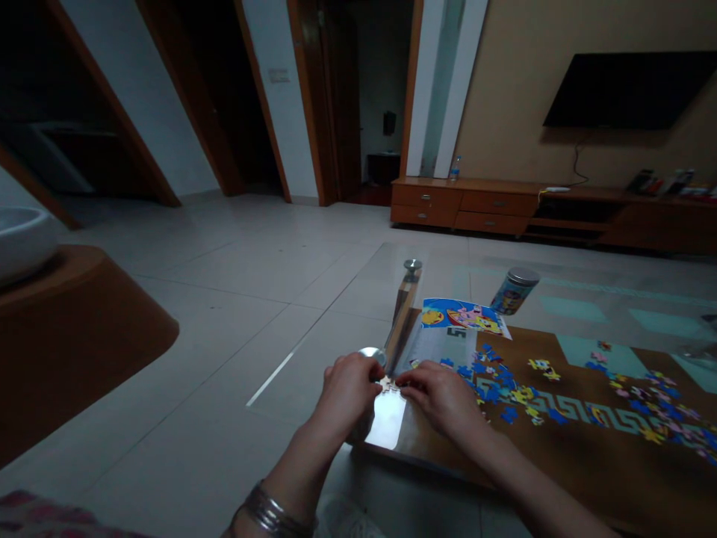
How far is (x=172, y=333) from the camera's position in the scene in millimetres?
950

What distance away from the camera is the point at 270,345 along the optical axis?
35.32 inches

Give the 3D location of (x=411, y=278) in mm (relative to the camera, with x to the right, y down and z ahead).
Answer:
(157, 37, 670)

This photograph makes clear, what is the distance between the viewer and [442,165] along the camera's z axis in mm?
1613

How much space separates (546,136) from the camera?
1.313 metres

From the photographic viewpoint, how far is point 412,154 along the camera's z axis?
1.675 m

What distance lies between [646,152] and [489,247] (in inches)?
47.11

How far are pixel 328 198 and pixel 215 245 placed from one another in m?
1.252

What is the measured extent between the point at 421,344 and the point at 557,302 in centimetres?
42.1

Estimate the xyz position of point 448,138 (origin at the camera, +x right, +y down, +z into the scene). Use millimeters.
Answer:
(631, -1210, 1529)

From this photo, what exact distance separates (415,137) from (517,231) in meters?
1.164

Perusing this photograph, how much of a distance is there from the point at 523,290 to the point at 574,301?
0.198 m

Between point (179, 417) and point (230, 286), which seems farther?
point (230, 286)

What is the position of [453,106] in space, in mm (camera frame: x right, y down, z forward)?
(611, -1380, 1392)

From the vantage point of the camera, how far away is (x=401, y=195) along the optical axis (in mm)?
1581

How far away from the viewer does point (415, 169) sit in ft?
5.671

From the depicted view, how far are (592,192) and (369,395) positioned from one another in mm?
2042

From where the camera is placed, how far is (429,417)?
0.846 ft

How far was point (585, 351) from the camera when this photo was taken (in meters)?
0.351
